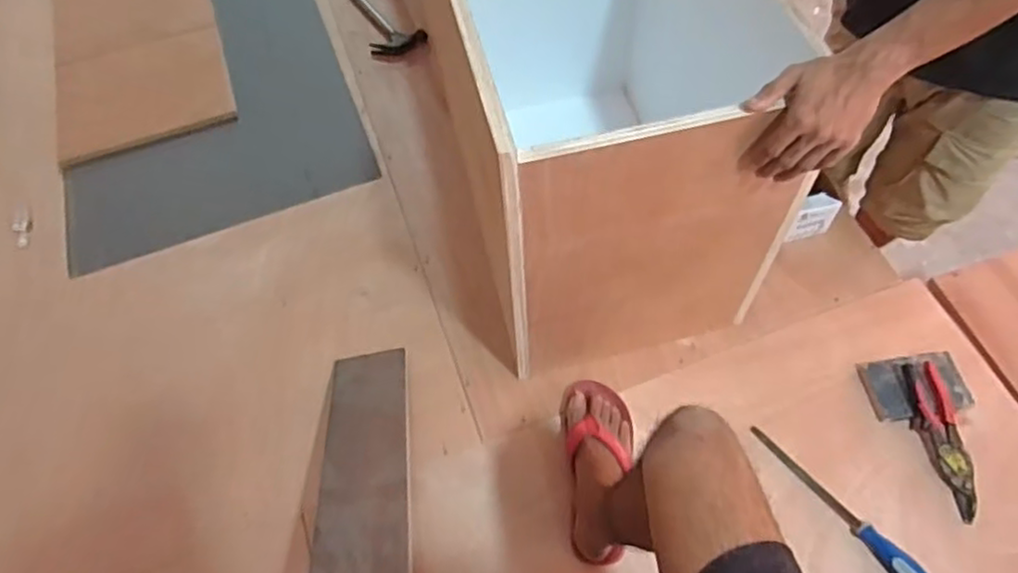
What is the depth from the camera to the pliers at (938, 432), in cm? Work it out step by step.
Edge pixels: (915, 362), (967, 524)
True size across the line of sight ≈ 26.5 cm
Size in the image = √((967 - 915)² + (524 - 362)²) = 170 px
Focal length ≈ 690 px
Depth = focal length · true size / size in the image = 690 · 26.5 / 170 = 107.6 cm
